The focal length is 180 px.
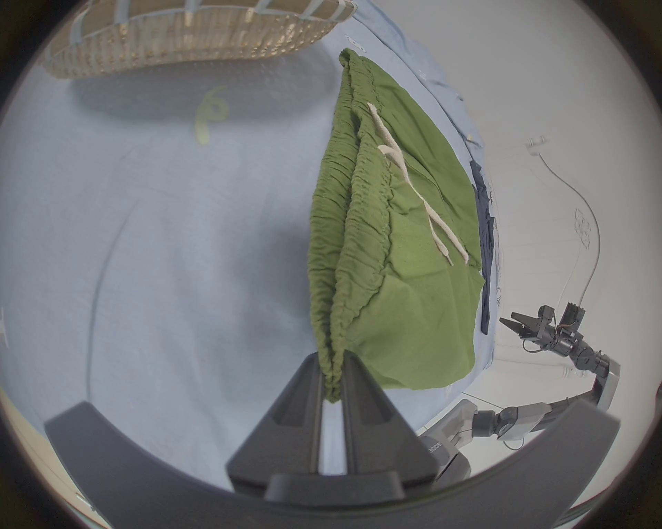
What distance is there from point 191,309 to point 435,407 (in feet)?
1.290

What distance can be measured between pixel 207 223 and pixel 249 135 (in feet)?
0.216

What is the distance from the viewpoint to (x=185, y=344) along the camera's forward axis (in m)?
0.070

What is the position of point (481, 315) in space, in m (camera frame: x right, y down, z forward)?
(0.483, 0.166, 0.457)

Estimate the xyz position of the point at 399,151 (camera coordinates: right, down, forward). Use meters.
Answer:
(0.057, -0.095, 0.129)

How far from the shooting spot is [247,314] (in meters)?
0.093

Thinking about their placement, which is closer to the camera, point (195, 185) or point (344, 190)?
point (195, 185)

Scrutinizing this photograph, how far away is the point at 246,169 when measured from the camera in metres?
0.095

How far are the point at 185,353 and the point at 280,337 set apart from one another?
0.055 metres

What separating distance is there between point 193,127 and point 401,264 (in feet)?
0.506

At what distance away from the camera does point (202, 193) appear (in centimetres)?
8.1

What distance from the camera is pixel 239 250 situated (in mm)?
93

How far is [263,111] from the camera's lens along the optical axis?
0.101 metres

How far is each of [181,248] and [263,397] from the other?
0.099m

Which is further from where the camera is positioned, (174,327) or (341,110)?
(341,110)

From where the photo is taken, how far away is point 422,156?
0.552ft

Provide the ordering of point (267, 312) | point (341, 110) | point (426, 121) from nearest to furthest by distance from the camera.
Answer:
point (267, 312)
point (341, 110)
point (426, 121)

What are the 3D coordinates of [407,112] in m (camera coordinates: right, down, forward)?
(0.085, -0.171, 0.153)

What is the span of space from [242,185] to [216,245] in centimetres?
3.8

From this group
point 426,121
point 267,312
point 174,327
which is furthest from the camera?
point 426,121

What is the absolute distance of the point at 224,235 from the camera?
8.8 centimetres

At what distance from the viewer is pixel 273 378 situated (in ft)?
0.316

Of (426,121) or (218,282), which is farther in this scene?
(426,121)
